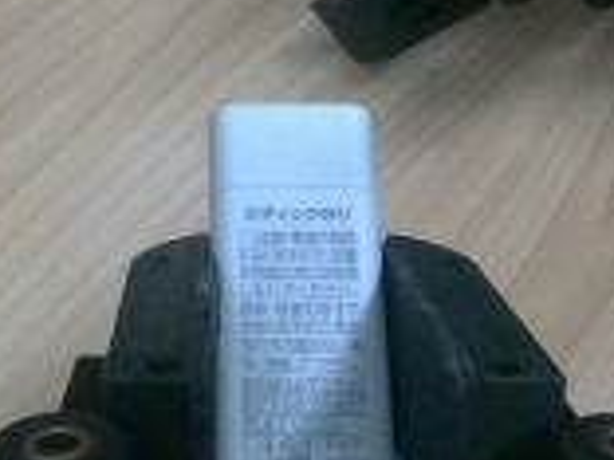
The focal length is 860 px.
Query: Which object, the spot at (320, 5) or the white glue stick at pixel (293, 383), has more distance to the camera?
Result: The spot at (320, 5).
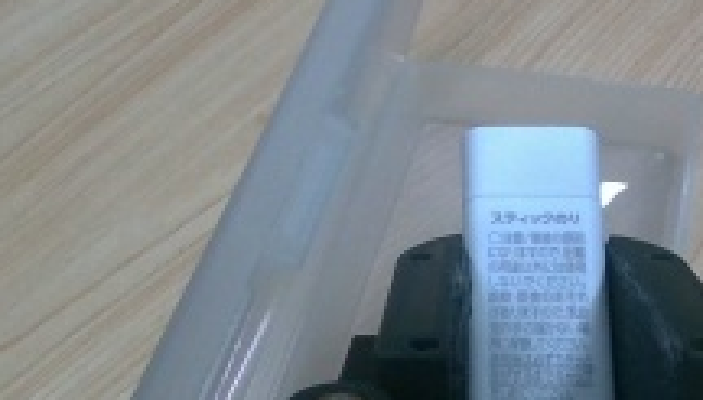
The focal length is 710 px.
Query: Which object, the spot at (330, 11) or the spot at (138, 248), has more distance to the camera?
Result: The spot at (138, 248).
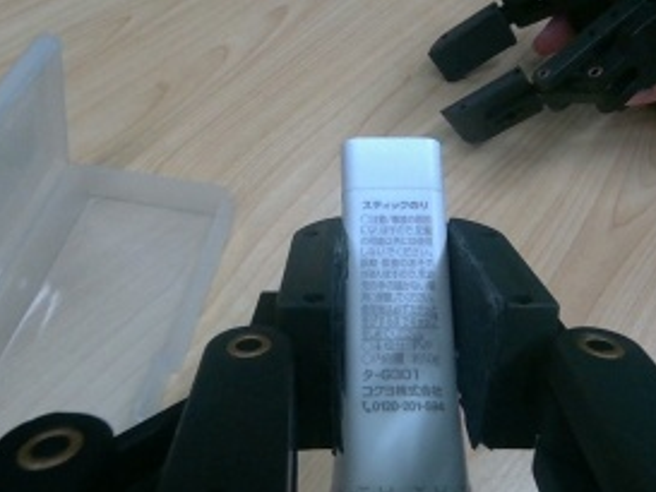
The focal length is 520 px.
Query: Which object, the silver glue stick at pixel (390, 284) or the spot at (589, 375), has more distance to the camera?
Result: The silver glue stick at pixel (390, 284).
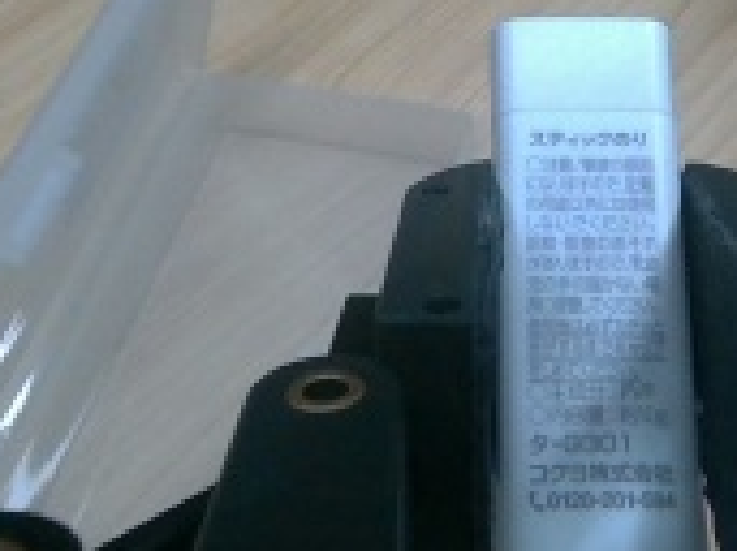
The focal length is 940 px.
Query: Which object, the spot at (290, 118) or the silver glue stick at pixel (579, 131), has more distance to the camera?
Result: The spot at (290, 118).
